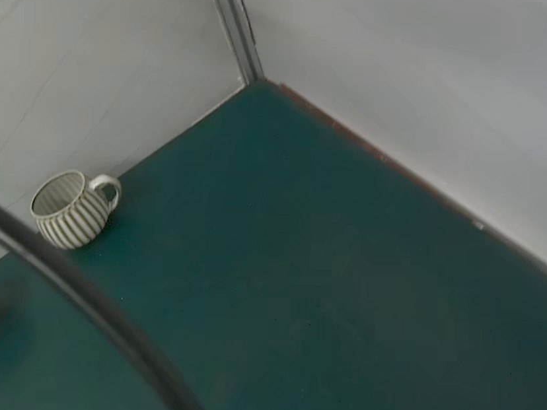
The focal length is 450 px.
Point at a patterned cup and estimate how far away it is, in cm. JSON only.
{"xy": [70, 208], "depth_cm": 63.5}
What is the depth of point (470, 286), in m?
0.441
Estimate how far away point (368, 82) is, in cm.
54.6
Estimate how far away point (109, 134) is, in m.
0.763
